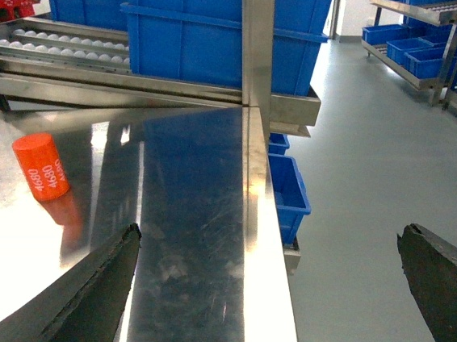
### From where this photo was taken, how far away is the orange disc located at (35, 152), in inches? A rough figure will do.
In this image, the depth of the orange disc located at (35, 152) is roughly 16 inches.

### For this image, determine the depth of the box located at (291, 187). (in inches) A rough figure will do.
The box located at (291, 187) lies at roughly 50 inches from the camera.

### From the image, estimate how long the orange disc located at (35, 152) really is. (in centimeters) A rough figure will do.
At its longest, the orange disc located at (35, 152) measures roughly 9 centimeters.

